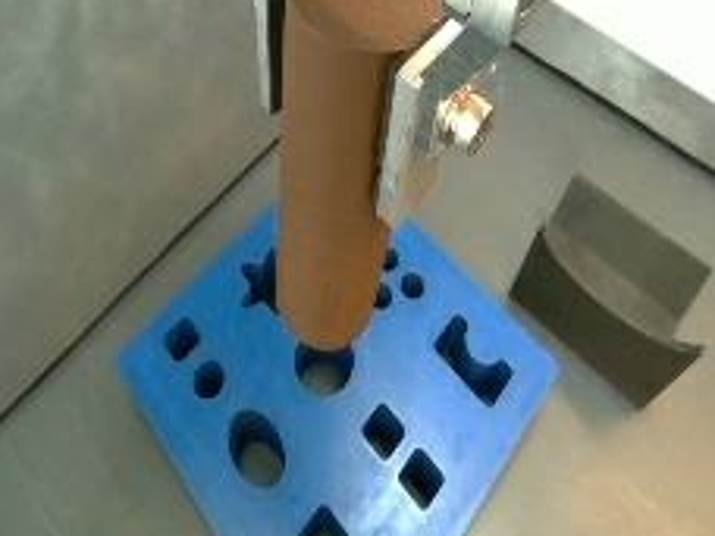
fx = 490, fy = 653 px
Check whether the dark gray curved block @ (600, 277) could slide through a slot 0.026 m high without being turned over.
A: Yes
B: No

B

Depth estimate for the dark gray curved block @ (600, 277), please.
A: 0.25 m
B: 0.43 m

B

